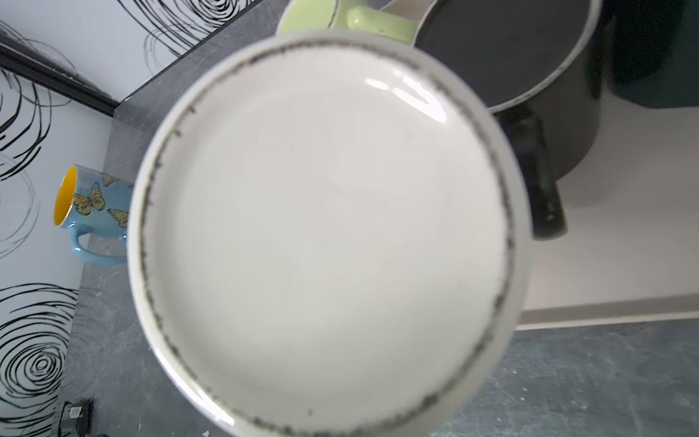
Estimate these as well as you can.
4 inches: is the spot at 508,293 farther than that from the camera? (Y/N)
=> N
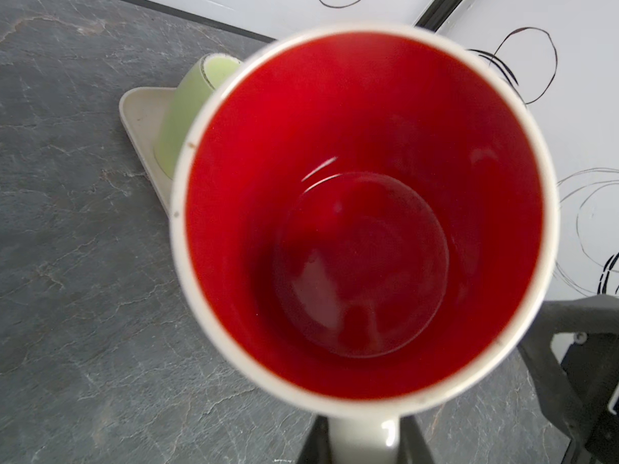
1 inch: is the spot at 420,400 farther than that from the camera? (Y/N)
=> Y
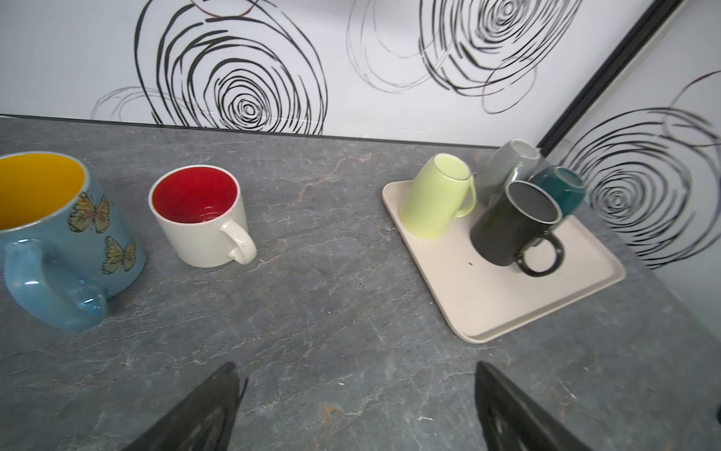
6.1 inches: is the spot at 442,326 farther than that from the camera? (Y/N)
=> Y
